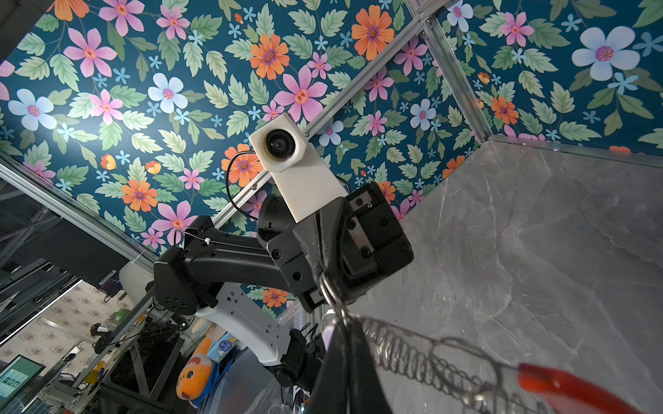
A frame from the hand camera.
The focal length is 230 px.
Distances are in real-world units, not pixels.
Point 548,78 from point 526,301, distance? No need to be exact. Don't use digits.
forty-two centimetres
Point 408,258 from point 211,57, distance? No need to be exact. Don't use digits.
sixty-nine centimetres
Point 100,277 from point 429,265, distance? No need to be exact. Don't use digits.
one hundred one centimetres
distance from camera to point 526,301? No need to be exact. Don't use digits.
thirty-eight centimetres
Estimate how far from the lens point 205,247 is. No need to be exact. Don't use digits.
thirty-two centimetres
